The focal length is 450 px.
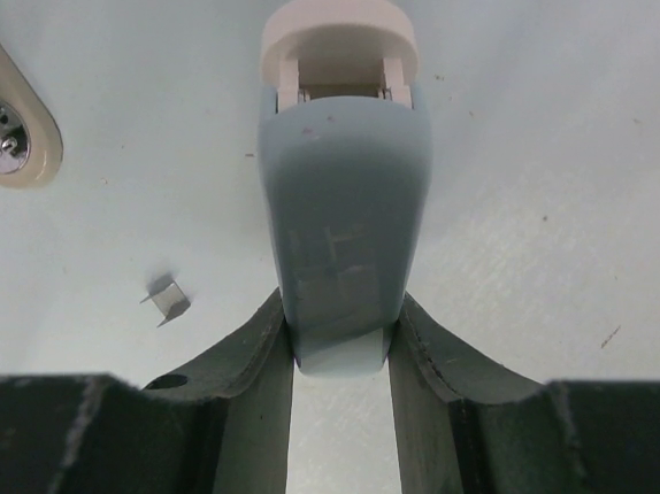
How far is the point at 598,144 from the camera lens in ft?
0.479

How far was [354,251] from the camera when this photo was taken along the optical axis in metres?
0.090

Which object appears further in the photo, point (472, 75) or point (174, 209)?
point (174, 209)

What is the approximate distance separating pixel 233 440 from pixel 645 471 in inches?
2.07

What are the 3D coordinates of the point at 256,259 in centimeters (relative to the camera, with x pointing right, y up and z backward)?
(-2.9, -0.5, -18.2)

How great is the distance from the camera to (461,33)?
0.465 feet

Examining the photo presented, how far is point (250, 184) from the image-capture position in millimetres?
171

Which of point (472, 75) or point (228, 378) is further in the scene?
point (472, 75)

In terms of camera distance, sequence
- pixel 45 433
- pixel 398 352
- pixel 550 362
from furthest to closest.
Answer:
1. pixel 550 362
2. pixel 398 352
3. pixel 45 433

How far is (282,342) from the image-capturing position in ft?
0.359

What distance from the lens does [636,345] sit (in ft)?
0.551

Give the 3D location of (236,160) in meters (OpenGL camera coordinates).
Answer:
(-0.035, 0.032, -0.169)

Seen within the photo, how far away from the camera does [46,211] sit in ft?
0.625

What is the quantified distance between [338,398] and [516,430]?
0.163 m

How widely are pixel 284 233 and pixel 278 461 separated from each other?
0.194ft

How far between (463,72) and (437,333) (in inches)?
3.63

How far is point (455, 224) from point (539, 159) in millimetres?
36

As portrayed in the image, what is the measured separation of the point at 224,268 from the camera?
186mm

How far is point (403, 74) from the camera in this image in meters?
0.086

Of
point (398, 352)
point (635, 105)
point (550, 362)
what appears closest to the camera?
point (398, 352)

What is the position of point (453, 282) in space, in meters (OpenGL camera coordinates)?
(0.048, -0.013, -0.171)

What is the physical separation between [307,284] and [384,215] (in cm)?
2.6

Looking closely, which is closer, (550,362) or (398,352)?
(398,352)
